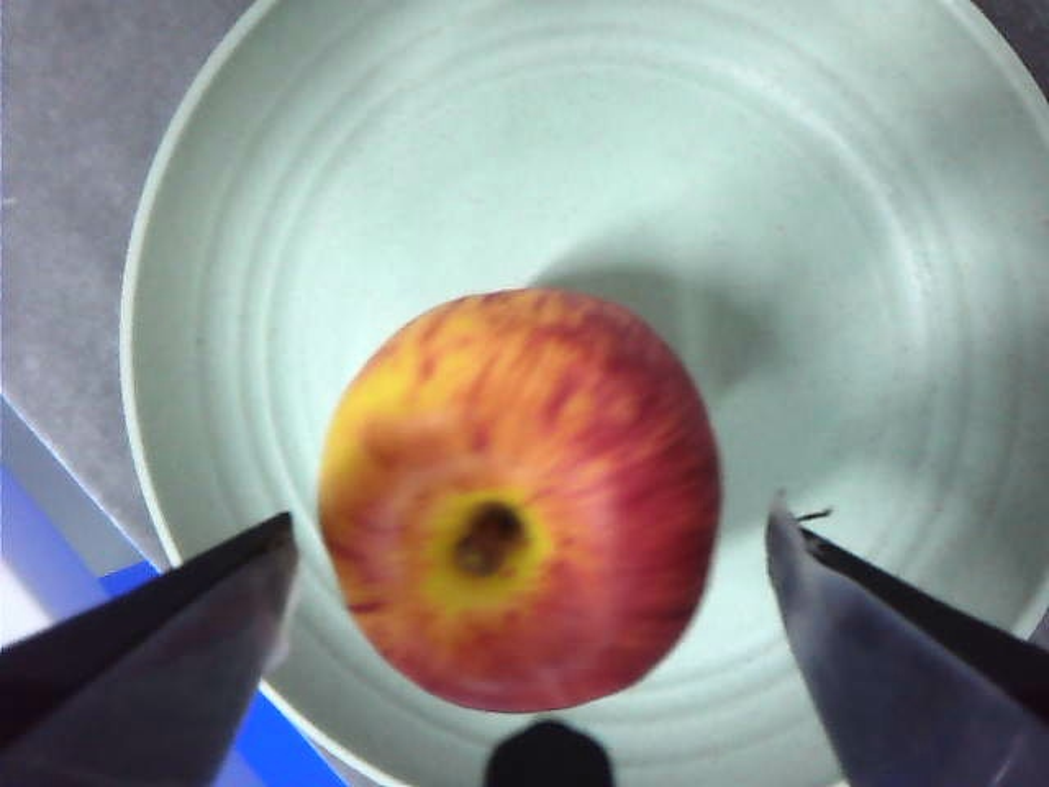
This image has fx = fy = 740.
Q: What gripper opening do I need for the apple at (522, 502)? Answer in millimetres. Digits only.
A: 64
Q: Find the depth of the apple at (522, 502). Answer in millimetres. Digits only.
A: 110
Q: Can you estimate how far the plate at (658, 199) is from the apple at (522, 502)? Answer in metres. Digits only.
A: 0.080
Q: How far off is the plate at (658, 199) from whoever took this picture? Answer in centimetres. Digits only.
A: 15.7
